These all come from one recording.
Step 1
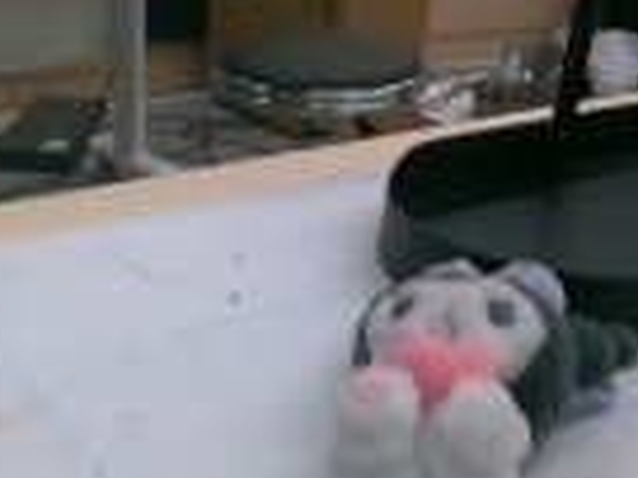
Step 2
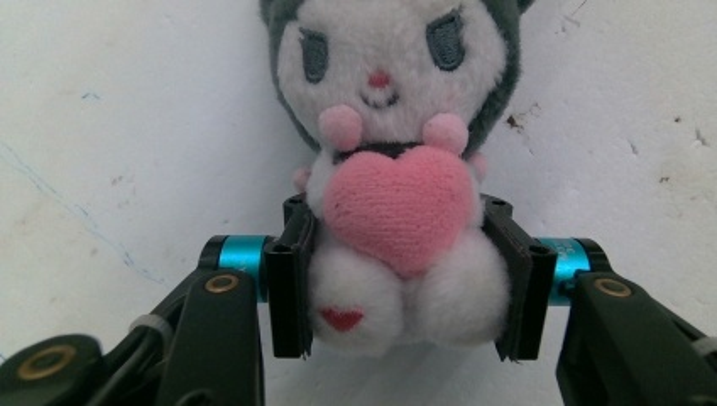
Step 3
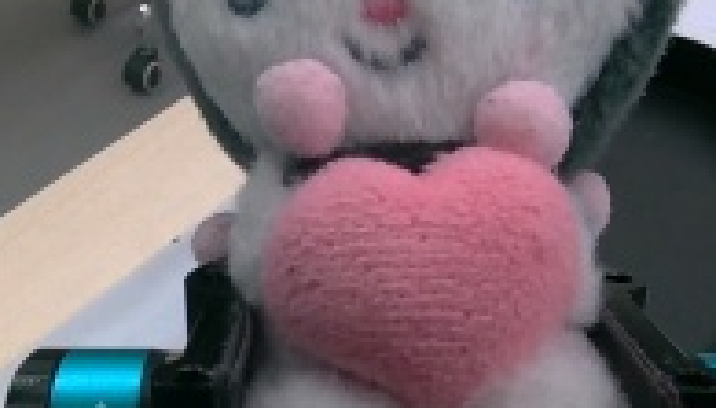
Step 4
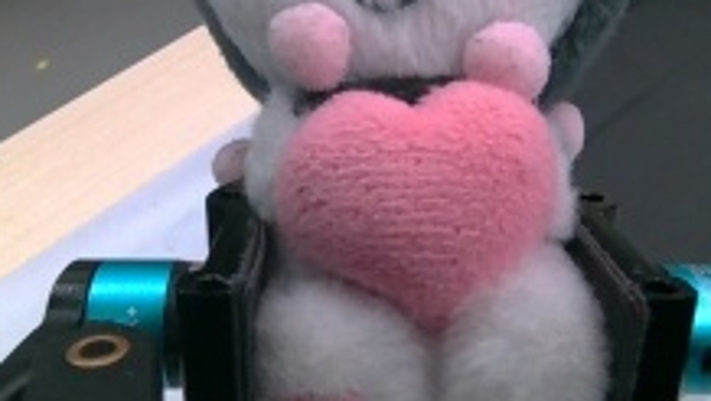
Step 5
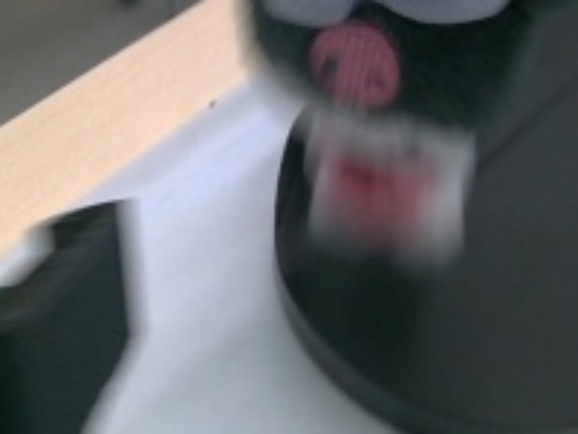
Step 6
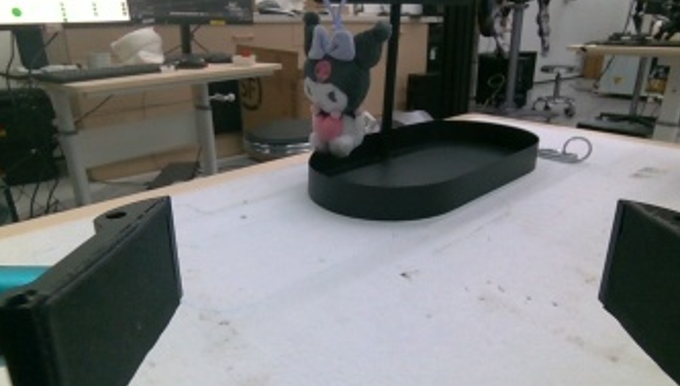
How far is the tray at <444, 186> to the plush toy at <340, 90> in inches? 5.1 inches
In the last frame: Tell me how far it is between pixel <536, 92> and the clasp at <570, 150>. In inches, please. 153.0 inches
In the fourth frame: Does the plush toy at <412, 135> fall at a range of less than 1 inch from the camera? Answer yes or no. no
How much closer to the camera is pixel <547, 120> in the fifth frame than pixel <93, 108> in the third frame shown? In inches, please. 42.0 inches
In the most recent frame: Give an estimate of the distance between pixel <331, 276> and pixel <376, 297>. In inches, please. 1.4 inches
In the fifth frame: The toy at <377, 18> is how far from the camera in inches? 5.8 inches
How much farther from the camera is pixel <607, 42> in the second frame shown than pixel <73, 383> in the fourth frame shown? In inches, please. 2.3 inches
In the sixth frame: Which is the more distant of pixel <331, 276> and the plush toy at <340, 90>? the plush toy at <340, 90>
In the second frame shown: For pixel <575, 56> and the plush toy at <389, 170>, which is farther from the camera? pixel <575, 56>
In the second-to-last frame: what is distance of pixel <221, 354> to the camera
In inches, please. 8.5 inches
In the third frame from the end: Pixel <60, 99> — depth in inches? 47.2 inches
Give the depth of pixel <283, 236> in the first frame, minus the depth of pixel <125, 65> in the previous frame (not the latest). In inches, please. 4.6 inches
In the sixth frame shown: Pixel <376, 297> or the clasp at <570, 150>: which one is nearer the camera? pixel <376, 297>
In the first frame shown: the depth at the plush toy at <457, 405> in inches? 9.4 inches
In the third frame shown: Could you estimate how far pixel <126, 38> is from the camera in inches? 56.7 inches
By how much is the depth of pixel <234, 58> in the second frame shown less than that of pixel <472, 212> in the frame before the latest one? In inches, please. 4.2 inches
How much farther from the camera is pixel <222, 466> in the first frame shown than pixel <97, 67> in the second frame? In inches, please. 6.2 inches
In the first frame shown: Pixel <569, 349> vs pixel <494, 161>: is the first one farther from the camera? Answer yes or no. no
